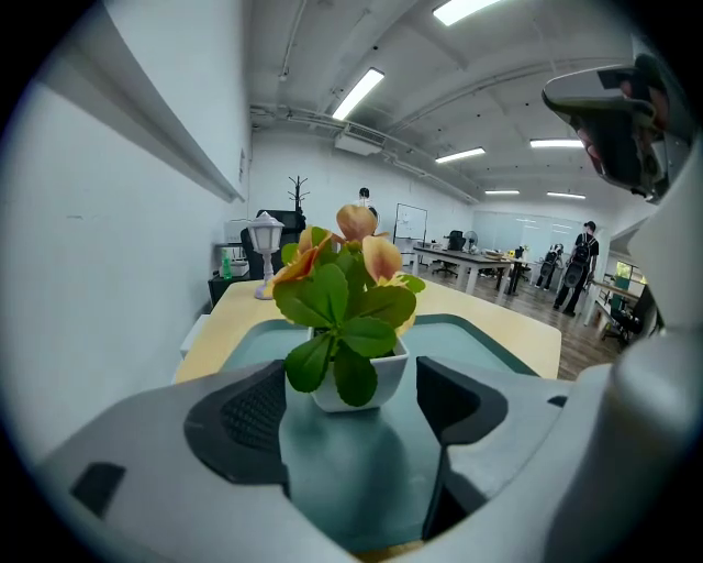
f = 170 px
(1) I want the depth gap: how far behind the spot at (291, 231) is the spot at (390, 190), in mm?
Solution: 3249 mm
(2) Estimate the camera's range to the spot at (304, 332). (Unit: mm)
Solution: 237 mm
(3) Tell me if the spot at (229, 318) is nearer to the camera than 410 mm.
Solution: Yes
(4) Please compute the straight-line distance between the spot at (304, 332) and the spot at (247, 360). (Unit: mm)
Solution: 88 mm
